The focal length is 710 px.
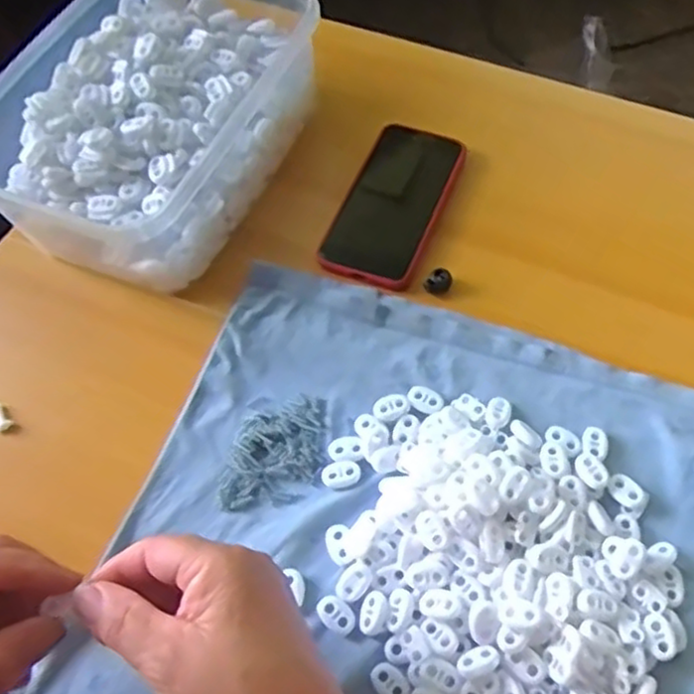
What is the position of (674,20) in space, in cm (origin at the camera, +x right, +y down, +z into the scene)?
(65.5, -65.4, 135.2)

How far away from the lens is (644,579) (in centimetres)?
37.3

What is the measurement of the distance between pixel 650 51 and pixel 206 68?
3.800 ft

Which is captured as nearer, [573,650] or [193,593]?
[193,593]

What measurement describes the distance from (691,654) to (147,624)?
273 millimetres

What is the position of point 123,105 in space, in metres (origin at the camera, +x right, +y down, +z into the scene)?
(-0.149, -0.163, 0.500)

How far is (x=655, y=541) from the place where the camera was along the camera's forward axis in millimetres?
387

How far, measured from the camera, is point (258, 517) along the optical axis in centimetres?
42.6

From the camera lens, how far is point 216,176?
0.469 meters

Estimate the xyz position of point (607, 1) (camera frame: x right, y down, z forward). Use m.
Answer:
(0.541, -0.718, 1.420)

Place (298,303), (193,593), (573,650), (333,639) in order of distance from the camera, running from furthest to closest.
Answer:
(298,303)
(333,639)
(573,650)
(193,593)

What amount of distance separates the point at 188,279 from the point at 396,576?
0.816ft

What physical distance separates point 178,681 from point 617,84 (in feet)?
4.423

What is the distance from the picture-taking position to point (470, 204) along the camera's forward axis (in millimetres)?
515

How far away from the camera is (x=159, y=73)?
51.0 cm

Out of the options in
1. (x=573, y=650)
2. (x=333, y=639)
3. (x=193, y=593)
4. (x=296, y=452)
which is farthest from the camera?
(x=296, y=452)

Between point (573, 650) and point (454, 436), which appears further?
point (454, 436)

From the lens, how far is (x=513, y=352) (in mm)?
450

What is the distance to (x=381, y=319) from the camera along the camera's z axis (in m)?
0.474

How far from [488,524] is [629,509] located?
0.085m

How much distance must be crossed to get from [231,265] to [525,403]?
0.805 ft

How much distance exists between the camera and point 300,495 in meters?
0.426

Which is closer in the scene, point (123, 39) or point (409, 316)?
point (409, 316)
